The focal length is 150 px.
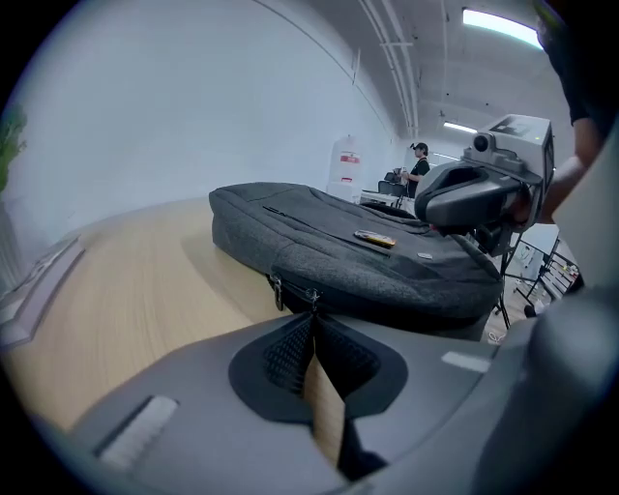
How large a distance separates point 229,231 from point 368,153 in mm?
2404

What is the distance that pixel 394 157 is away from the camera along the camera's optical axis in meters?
3.229

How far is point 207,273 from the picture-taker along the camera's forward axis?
157 millimetres

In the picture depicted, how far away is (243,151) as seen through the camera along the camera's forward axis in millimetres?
687

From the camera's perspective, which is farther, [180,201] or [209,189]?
[209,189]

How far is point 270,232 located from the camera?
144mm

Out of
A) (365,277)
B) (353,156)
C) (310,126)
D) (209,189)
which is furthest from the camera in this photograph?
(353,156)

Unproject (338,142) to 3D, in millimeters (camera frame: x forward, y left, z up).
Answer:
(1213, -252, 959)

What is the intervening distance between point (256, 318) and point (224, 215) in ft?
0.426

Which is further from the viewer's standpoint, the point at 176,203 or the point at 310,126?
the point at 310,126

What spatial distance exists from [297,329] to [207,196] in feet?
2.627

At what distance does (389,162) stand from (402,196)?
57.00 inches

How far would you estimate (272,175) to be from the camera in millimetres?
898

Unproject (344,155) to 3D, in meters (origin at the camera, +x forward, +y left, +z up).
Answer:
(1.224, -0.310, 0.826)

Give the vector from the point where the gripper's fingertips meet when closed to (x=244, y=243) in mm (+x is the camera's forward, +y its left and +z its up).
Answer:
(43, 82, 54)

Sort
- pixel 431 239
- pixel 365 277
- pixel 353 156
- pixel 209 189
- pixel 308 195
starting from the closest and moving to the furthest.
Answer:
pixel 365 277, pixel 431 239, pixel 308 195, pixel 209 189, pixel 353 156

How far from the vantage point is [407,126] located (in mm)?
2559

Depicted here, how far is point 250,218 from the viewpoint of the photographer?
0.158 m

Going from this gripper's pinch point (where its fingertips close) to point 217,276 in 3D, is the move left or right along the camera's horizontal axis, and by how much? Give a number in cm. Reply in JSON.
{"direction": "left", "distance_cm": 12.0}

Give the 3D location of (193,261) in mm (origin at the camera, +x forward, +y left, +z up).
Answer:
(173, 165, -25)

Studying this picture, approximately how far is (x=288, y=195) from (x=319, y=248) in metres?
0.177

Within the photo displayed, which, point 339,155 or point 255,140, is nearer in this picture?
point 255,140

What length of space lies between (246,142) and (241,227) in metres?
0.804

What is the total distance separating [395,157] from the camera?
129.76 inches

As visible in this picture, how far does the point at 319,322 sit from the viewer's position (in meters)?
0.092

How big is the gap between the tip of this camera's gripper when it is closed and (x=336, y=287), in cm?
2.3
